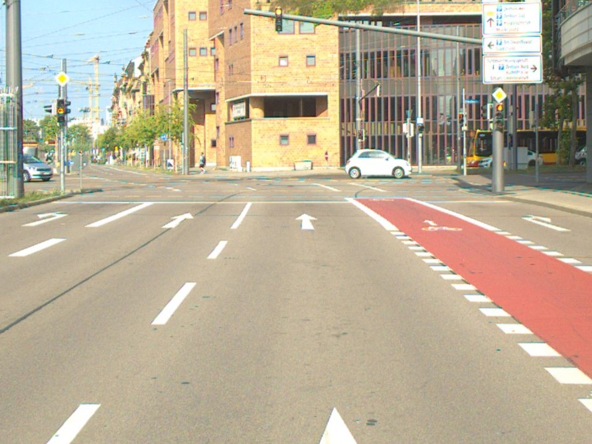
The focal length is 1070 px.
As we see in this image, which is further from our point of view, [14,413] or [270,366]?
[270,366]

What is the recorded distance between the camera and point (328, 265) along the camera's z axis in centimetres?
1464

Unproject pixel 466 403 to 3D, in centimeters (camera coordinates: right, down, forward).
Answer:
(108, 109, 683)

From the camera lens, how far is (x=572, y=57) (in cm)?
3973

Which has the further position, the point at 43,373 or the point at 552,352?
the point at 552,352

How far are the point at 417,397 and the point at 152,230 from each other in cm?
1411

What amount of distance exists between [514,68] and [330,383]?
113 feet

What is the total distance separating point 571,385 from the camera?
7.21 metres

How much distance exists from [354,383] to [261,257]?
855cm

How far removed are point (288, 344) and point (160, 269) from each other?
5664 millimetres

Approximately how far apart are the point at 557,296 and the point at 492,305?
108 centimetres

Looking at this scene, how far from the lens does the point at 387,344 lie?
8762mm

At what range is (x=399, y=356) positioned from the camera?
8243 millimetres

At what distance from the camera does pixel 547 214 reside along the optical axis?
26029 millimetres

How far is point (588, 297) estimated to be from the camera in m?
11.6

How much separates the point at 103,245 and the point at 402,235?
5469 mm

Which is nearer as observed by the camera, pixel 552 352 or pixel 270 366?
pixel 270 366

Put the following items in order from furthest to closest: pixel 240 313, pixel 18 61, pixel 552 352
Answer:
pixel 18 61, pixel 240 313, pixel 552 352

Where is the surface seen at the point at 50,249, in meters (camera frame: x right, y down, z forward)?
(-3.75, 0.40, 16.62)

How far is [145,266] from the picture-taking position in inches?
568

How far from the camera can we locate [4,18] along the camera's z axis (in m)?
36.2

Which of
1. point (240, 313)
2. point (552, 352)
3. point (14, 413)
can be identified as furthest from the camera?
point (240, 313)

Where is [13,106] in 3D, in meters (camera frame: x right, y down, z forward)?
(-7.96, -3.11, 30.43)
